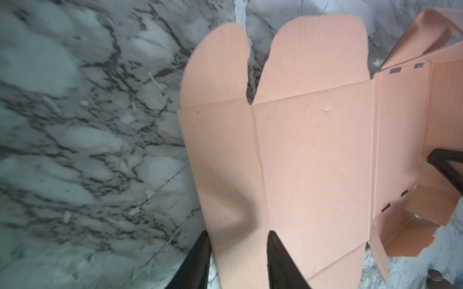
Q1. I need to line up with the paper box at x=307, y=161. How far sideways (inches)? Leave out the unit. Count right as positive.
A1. 2.0

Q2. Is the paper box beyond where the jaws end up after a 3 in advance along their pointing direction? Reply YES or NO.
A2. NO

